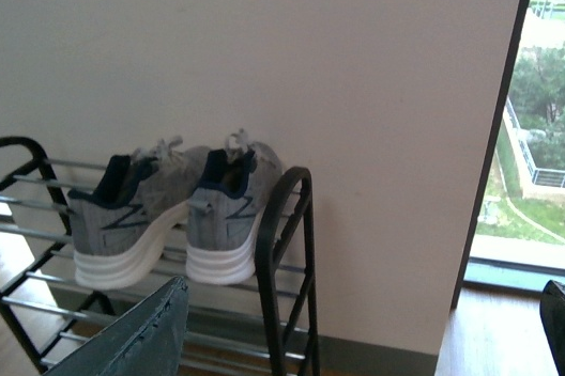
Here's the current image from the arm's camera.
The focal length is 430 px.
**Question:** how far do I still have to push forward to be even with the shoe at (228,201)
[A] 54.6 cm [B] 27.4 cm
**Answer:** B

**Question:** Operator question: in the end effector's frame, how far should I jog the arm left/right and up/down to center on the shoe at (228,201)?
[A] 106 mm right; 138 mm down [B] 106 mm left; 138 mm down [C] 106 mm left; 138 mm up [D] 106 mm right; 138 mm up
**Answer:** B

